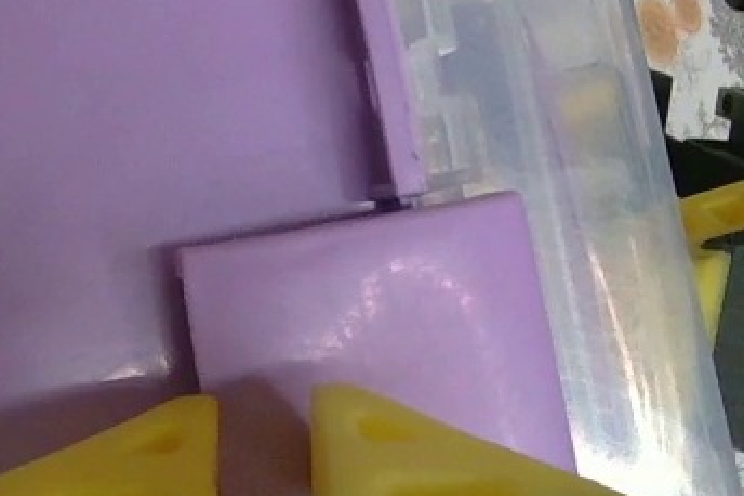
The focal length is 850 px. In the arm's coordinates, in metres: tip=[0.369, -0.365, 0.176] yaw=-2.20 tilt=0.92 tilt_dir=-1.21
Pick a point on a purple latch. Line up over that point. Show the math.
Purple latch: at (403, 317)
Where the gripper would land: (274, 433)
Gap right in the image ~ 0.015 m
Gap up in the image ~ 0.012 m
Image right, in the arm's axes = (cos(yaw), sin(yaw)) = (cos(-2.20), sin(-2.20)) = (-0.589, -0.808)
Image up, in the arm's axes = (-sin(yaw), cos(yaw)) = (0.808, -0.589)
Move = gap right * image right + gap up * image up = 0.015 * (-0.589, -0.808) + 0.012 * (0.808, -0.589) = (0.001, -0.019) m
Target = tip + move = (0.369, -0.365) + (0.001, -0.019) = (0.370, -0.384) m
Length of the move = sqrt(0.001**2 + (-0.019)**2) = 0.019 m
Lined up to begin with (within 0.02 m)? 0.019 < 0.02, so yes
